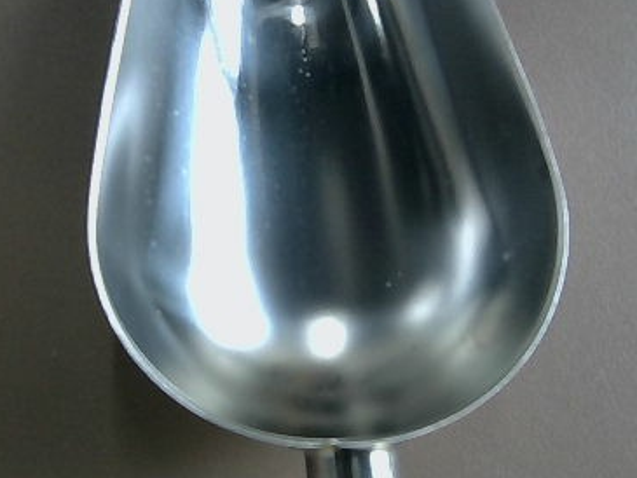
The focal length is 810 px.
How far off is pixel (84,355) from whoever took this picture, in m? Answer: 0.20 m
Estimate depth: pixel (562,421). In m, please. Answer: 0.20 m
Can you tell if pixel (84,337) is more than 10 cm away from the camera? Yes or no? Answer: yes
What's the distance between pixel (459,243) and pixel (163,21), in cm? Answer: 8 cm
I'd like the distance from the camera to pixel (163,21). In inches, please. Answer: 7 in
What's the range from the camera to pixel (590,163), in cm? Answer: 21 cm
